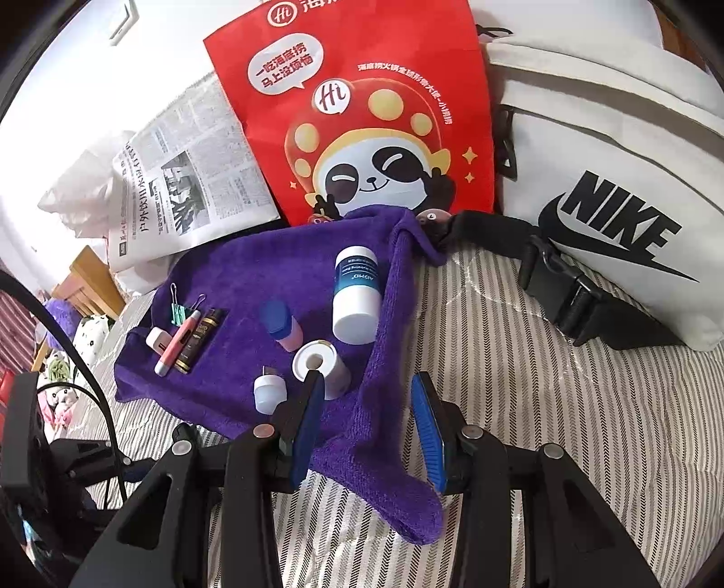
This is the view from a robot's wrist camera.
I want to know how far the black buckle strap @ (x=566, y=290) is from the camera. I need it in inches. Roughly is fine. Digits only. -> 6
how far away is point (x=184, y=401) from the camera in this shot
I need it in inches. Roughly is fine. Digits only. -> 7
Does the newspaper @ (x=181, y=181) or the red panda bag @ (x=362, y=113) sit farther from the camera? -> newspaper
